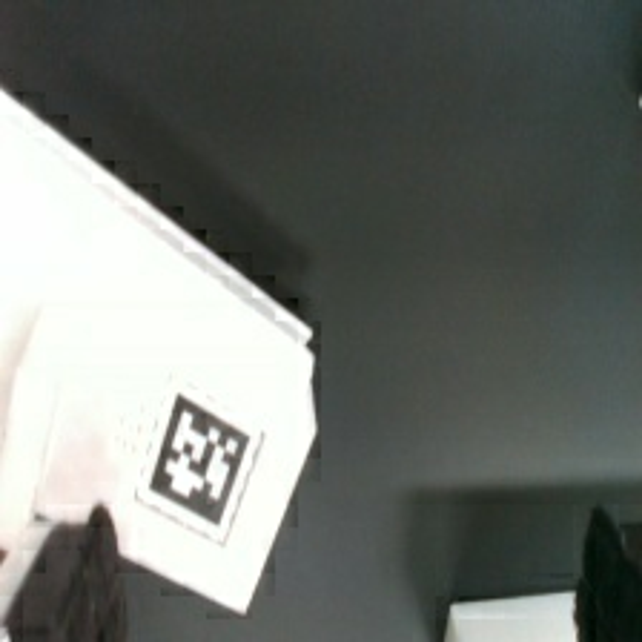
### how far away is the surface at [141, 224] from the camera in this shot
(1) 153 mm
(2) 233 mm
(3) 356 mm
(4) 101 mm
(4)

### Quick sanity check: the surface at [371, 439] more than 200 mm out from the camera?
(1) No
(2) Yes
(1)

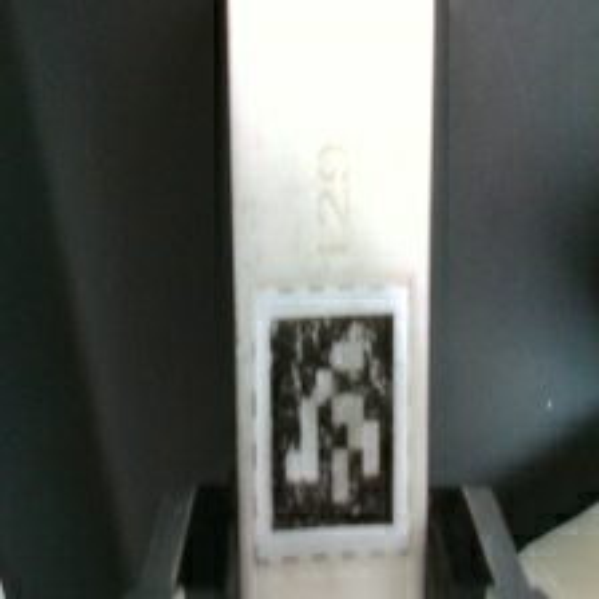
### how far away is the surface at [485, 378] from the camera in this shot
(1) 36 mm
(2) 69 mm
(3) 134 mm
(3)

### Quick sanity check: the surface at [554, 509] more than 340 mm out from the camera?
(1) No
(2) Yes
(1)

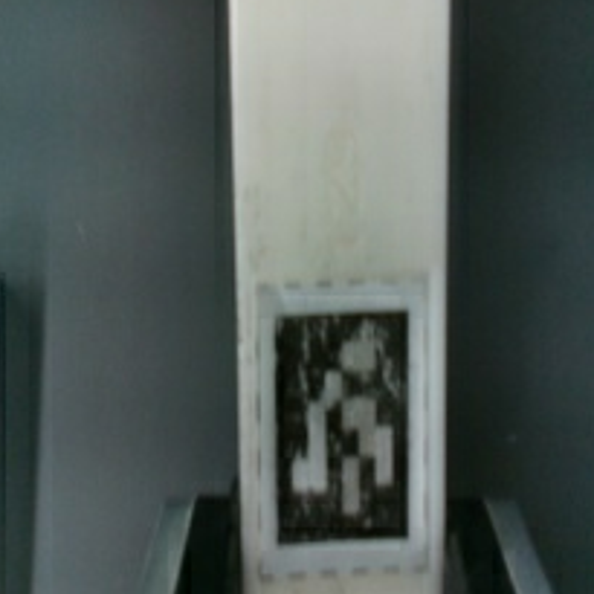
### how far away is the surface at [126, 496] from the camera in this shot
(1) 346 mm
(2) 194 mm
(2)

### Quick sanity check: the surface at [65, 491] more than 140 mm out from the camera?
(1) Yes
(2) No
(1)

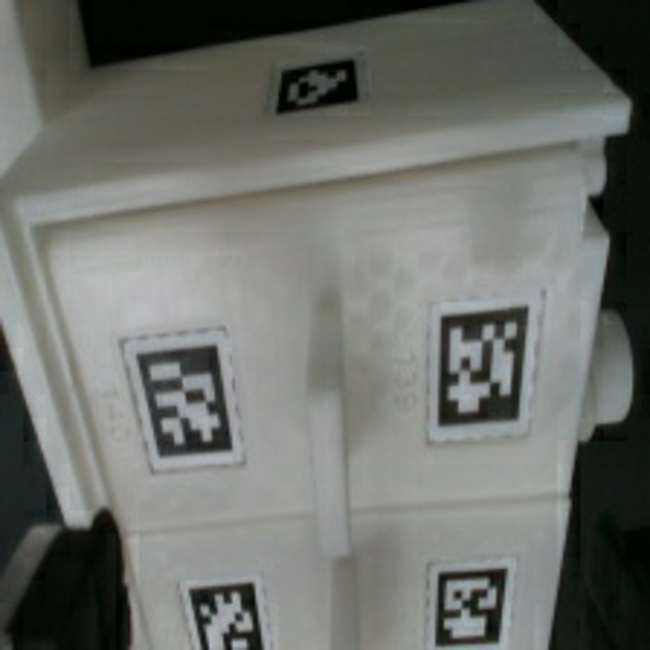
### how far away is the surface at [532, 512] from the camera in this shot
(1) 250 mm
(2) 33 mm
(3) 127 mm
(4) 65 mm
(3)

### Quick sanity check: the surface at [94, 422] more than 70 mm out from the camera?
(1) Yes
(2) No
(1)

